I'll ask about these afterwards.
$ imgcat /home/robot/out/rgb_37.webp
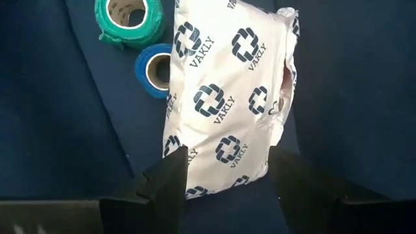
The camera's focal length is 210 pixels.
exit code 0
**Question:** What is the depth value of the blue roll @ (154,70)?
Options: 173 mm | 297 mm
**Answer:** 173 mm

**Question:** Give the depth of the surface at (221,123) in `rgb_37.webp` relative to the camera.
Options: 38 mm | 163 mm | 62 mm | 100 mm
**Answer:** 163 mm

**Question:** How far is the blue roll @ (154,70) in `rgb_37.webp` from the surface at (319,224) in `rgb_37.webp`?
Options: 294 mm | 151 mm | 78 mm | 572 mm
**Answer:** 151 mm

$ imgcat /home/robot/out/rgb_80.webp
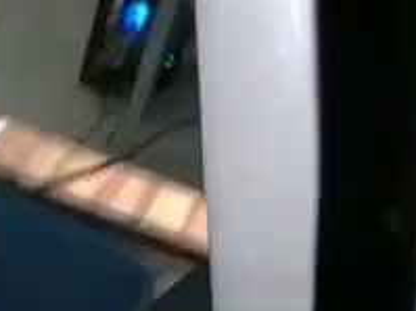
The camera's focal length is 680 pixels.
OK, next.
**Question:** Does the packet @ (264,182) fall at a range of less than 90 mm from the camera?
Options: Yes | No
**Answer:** Yes

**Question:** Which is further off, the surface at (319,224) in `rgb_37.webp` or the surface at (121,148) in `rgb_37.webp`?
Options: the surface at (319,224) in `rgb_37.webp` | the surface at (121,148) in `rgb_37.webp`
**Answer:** the surface at (121,148) in `rgb_37.webp`

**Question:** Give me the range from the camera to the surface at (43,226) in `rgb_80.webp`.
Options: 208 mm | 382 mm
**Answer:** 382 mm

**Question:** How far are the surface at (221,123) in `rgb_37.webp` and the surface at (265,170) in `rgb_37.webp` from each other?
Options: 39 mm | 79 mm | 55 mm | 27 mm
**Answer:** 79 mm

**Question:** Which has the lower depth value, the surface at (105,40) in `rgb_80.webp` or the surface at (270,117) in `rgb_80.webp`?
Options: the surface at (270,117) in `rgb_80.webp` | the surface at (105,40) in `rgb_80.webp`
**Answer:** the surface at (270,117) in `rgb_80.webp`

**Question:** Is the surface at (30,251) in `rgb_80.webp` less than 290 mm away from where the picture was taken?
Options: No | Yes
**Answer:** No

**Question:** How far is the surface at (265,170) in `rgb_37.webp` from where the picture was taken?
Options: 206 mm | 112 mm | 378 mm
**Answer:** 206 mm

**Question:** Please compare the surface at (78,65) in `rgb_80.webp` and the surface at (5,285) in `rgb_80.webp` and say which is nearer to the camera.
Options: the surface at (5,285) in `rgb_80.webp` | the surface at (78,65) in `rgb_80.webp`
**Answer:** the surface at (5,285) in `rgb_80.webp`

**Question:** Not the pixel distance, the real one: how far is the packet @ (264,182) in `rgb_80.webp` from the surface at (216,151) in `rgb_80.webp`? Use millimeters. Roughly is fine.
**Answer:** 6 mm.

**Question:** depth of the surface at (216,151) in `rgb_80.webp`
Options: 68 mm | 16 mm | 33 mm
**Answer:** 68 mm

